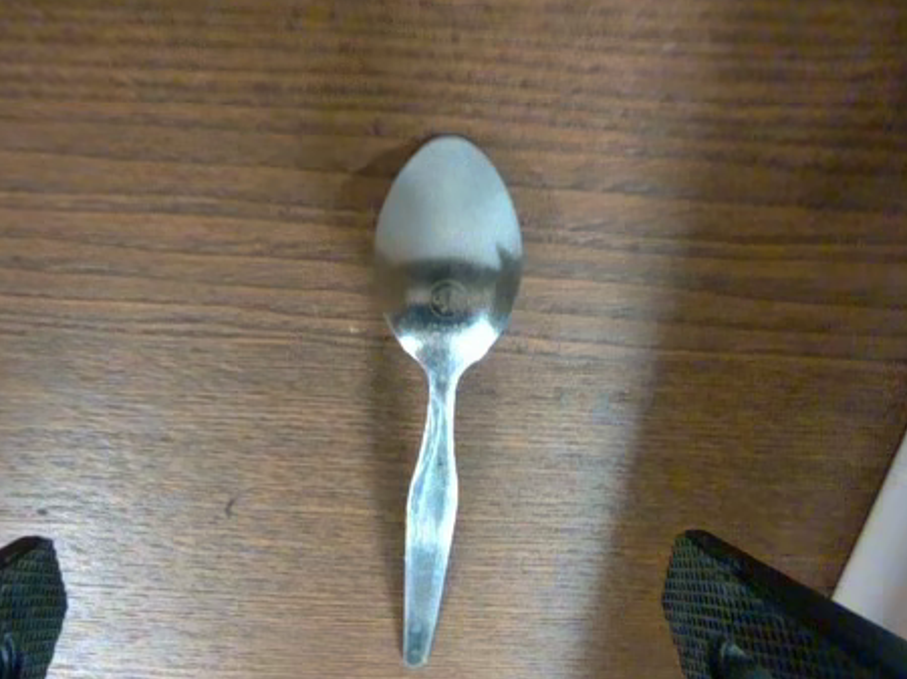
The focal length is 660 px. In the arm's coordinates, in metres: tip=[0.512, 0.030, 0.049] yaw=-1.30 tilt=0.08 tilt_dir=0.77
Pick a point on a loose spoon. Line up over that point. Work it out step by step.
Loose spoon: pixel (432, 438)
Going straight down, the gripper lands at: (374, 393)
Offset right in the image ≈ 0.013 m
Offset up in the image ≈ -0.008 m
Image right, in the arm's axes = (cos(yaw), sin(yaw)) = (cos(-1.30), sin(-1.30)) = (0.267, -0.964)
Image up, in the arm's axes = (-sin(yaw), cos(yaw)) = (0.964, 0.267)
Move = offset right * image right + offset up * image up = 0.013 * (0.267, -0.964) + (-0.008) * (0.964, 0.267) = (-0.004, -0.015) m
New position = tip + move = (0.512, 0.030) + (-0.004, -0.015) = (0.508, 0.015) m
Distance to move = sqrt((-0.004)^2 + (-0.015)^2) = 0.016 m
Lined up before moving (within 0.02 m)? 0.016 < 0.02, so yes
